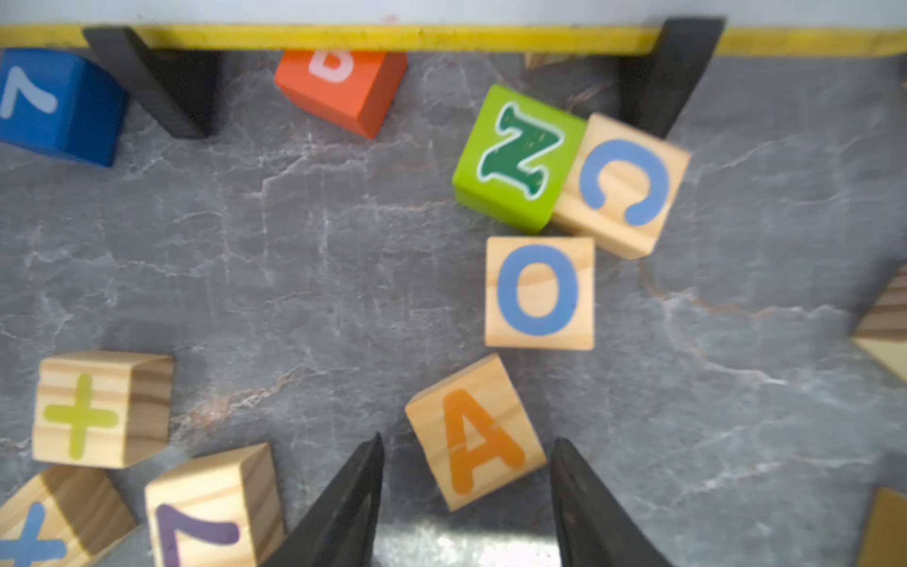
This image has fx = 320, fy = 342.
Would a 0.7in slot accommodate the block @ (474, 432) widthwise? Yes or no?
No
